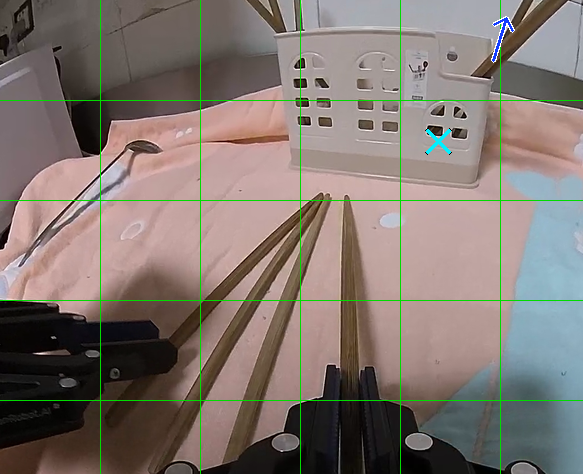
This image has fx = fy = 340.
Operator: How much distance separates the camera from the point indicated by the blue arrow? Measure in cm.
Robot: 28.9
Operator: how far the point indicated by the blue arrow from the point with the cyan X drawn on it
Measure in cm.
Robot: 21.9
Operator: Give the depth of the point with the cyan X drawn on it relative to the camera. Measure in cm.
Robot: 27.5
